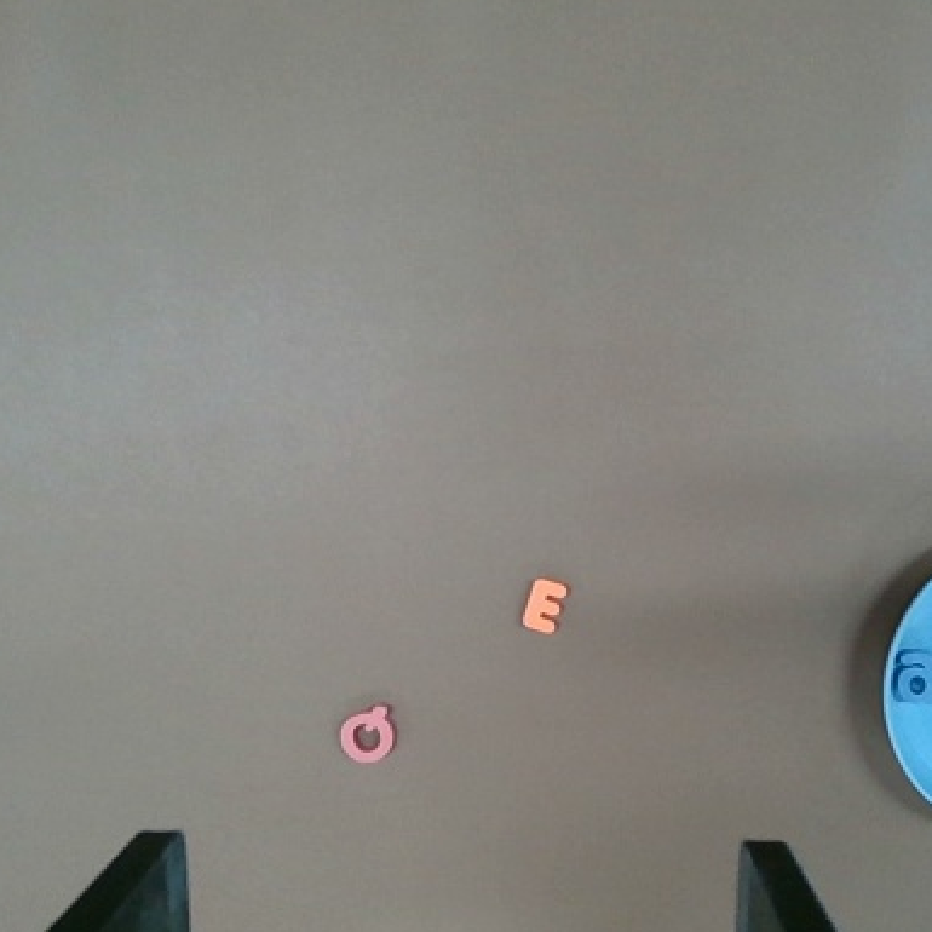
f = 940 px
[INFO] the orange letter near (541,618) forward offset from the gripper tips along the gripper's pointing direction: 0.417 metres
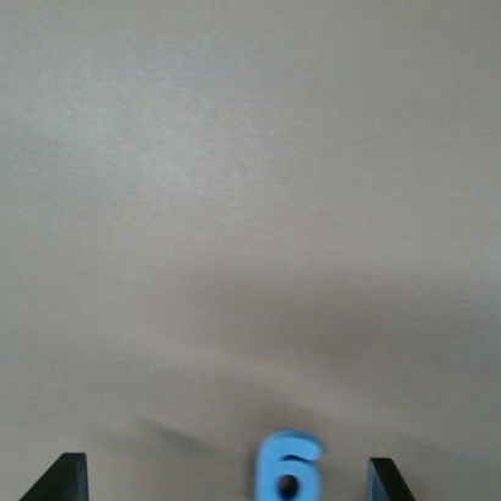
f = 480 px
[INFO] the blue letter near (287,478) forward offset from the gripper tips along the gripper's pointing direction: 0.025 metres
